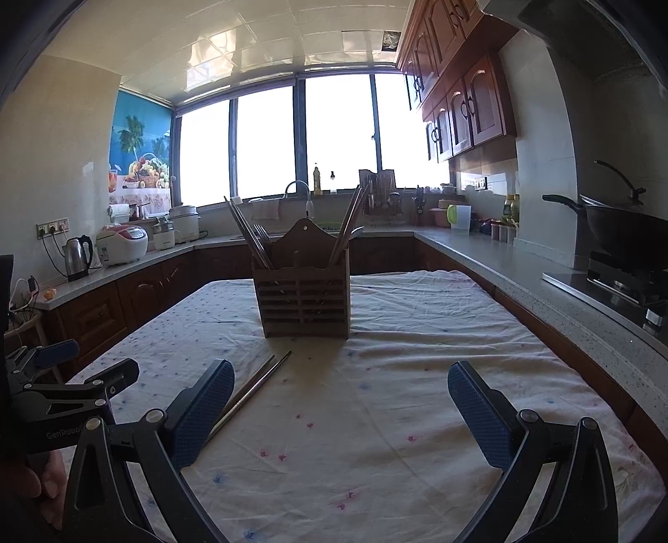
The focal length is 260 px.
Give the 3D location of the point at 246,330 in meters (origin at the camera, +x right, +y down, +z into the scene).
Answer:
(-0.164, 0.077, 0.431)

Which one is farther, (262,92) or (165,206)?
(165,206)

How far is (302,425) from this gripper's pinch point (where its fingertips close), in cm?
14.4

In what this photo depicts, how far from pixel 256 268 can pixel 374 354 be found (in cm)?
21.5

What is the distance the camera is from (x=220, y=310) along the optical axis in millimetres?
527

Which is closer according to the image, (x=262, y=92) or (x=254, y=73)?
(x=254, y=73)

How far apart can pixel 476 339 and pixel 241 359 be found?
0.354 meters

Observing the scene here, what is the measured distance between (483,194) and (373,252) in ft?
2.933

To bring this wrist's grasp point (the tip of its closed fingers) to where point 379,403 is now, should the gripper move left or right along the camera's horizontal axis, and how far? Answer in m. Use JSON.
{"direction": "right", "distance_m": 0.042}

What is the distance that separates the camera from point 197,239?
6.179ft

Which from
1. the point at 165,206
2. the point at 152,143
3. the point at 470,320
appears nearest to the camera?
the point at 470,320

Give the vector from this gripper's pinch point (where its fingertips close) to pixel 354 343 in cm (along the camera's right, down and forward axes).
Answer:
(2.2, 4.8, 25.0)

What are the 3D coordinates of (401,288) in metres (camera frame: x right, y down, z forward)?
(0.148, 0.004, 0.604)

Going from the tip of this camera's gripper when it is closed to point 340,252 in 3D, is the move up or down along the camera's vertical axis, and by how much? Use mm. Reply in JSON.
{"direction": "up", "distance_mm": 86}

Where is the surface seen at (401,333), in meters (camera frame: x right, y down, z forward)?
(0.097, 0.072, 0.392)

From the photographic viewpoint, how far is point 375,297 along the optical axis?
561 mm

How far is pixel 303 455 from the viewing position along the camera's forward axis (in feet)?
0.619

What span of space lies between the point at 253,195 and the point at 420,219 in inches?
57.06

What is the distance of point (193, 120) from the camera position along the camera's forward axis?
6.205ft

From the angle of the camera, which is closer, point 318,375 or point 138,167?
point 318,375

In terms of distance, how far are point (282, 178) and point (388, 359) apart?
2103mm

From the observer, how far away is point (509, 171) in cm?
110.3

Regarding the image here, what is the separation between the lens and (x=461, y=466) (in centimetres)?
15.7

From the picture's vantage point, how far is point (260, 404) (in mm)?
255

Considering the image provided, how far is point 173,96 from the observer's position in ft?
5.280

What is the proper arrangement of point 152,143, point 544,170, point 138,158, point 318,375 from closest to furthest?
point 318,375 < point 544,170 < point 138,158 < point 152,143

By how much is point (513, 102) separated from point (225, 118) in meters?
2.351
